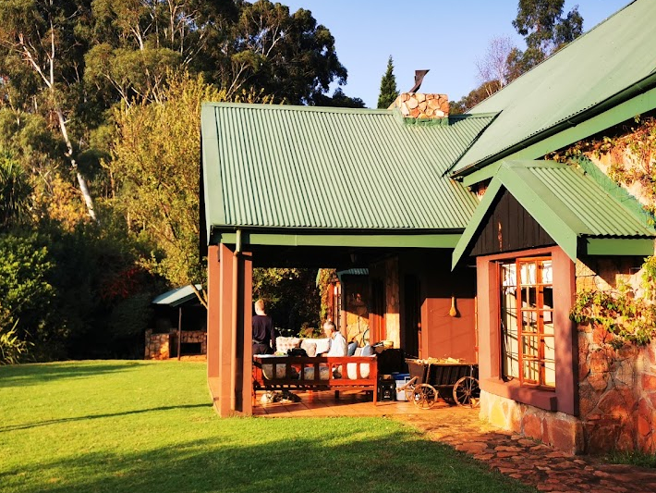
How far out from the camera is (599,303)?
8035 millimetres

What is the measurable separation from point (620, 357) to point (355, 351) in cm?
595

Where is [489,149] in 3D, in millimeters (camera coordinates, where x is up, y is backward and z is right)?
(1435, -11710, 2383)

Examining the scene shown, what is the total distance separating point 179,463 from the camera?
7.64 metres

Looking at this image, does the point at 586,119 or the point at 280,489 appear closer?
the point at 280,489

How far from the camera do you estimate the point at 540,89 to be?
12967 millimetres

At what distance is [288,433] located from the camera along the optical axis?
9.35 metres

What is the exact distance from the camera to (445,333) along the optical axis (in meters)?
13.1

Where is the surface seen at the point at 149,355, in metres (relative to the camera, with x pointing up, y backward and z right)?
(-3.45, -24.48, -5.65)

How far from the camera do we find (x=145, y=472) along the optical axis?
7.29 meters

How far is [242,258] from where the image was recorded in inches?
427

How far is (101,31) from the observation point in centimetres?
3825

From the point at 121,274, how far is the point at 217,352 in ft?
42.0

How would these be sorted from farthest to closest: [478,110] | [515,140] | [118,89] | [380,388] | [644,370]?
[118,89] > [478,110] > [380,388] > [515,140] > [644,370]

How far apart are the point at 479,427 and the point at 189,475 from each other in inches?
160

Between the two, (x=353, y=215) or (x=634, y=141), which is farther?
(x=353, y=215)

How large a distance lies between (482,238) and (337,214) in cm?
213

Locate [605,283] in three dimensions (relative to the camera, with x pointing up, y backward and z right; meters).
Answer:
(-0.38, -8.18, 2.86)

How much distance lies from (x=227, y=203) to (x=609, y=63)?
527cm

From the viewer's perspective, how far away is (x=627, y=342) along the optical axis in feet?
26.0

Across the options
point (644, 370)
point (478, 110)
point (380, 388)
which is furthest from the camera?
point (478, 110)

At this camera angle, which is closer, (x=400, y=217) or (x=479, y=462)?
(x=479, y=462)

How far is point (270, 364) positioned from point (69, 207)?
70.9ft
